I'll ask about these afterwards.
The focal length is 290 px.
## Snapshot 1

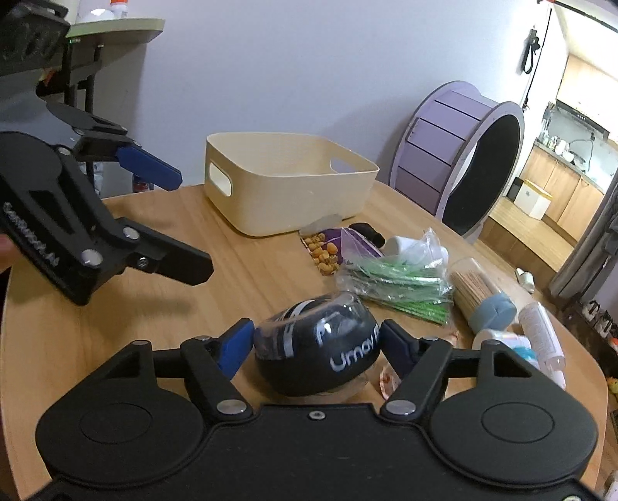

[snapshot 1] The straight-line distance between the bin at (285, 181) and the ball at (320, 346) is 17 centimetres.
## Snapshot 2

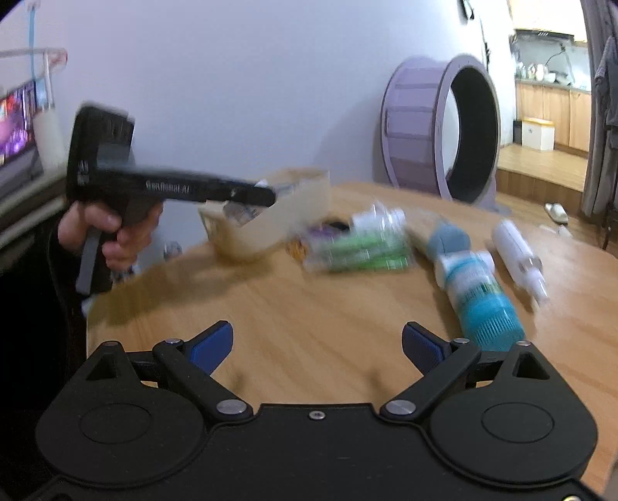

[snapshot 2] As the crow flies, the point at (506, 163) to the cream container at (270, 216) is 219 centimetres.
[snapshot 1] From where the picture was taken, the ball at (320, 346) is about 12 centimetres away.
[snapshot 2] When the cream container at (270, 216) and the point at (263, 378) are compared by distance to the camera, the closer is the point at (263, 378).
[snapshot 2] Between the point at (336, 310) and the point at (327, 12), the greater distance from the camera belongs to the point at (327, 12).
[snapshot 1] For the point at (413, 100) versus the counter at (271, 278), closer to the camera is the counter at (271, 278).
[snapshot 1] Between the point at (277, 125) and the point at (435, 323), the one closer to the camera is the point at (435, 323).
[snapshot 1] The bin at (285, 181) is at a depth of 25 centimetres.
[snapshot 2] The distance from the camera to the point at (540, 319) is 21 centimetres.
